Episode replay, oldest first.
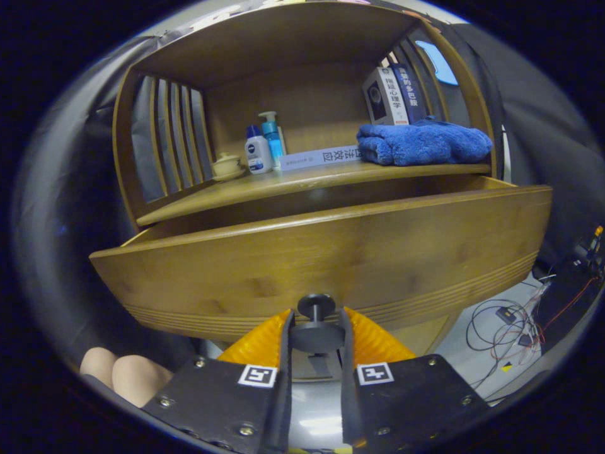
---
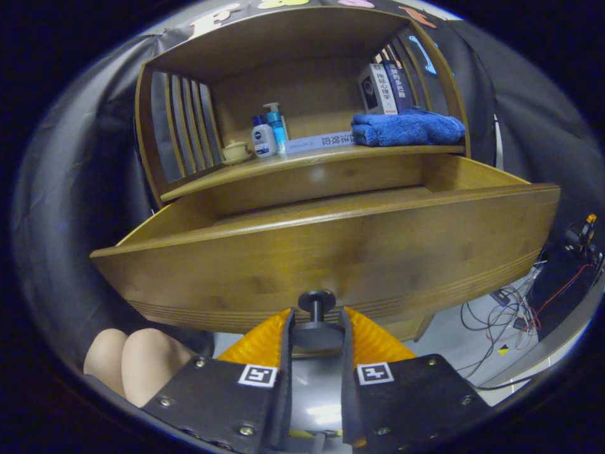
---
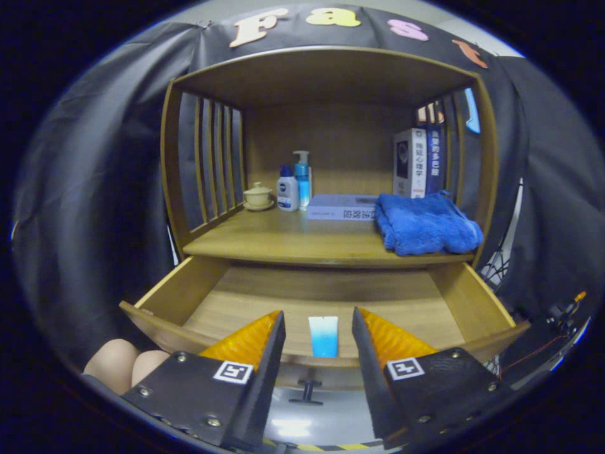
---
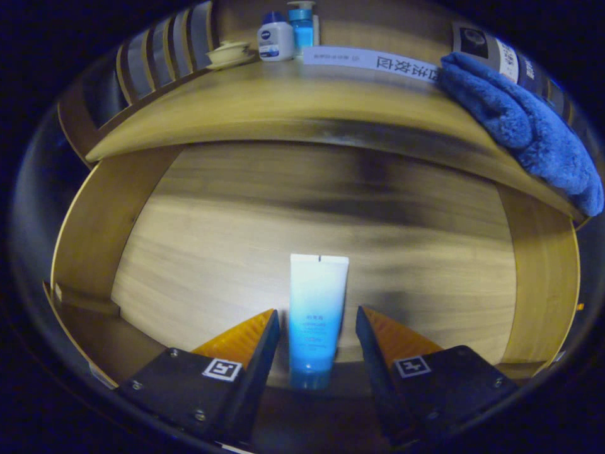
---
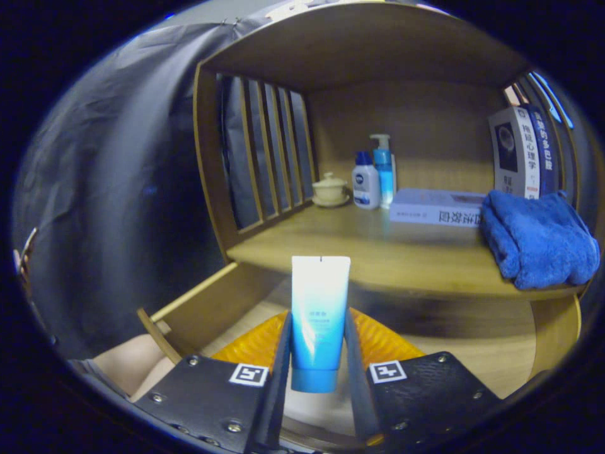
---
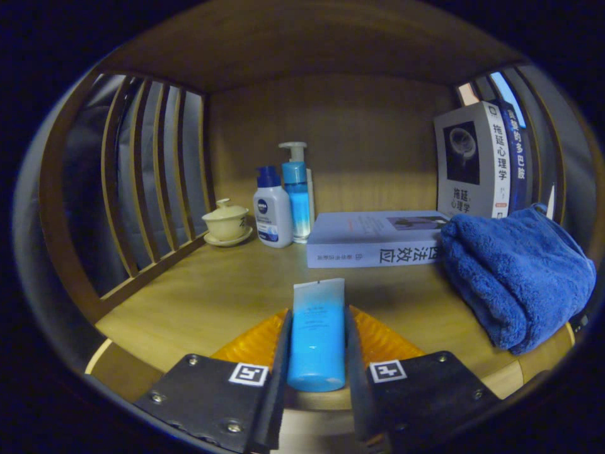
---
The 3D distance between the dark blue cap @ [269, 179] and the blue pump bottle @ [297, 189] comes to 5 cm.
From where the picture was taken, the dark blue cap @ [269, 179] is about 29 cm away.
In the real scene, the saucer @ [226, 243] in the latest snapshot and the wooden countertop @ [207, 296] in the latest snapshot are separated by 14 cm, point to point.
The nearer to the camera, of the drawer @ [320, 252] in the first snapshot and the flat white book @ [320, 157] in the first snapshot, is the drawer.
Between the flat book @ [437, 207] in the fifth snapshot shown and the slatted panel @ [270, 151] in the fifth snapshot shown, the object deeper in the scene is the slatted panel.
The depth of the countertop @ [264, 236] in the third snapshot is 39 cm.
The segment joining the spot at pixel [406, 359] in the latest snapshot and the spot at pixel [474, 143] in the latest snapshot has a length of 31 cm.
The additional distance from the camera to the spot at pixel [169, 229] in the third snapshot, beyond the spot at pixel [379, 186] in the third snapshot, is 9 cm.
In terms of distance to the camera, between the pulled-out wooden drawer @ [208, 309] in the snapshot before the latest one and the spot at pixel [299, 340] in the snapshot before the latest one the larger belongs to the pulled-out wooden drawer @ [208, 309] in the snapshot before the latest one.
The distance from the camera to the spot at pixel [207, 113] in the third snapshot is 40 cm.
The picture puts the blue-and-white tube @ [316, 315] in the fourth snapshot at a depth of 13 cm.
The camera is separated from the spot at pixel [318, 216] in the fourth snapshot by 20 cm.
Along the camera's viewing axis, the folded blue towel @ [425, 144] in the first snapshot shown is 19 cm out.
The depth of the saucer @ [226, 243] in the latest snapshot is 32 cm.
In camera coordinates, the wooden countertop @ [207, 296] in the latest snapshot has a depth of 20 cm.
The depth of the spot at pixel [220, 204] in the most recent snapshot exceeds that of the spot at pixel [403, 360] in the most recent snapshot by 28 cm.
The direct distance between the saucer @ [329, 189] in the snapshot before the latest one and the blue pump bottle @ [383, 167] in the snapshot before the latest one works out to 13 cm.
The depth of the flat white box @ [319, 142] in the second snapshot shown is 43 cm.
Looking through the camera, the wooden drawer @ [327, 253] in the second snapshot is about 13 cm away.
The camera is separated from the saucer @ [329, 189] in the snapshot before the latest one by 45 cm.
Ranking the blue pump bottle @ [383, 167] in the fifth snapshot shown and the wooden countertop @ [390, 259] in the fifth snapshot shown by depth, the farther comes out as the blue pump bottle.
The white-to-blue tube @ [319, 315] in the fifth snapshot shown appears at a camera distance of 13 cm.
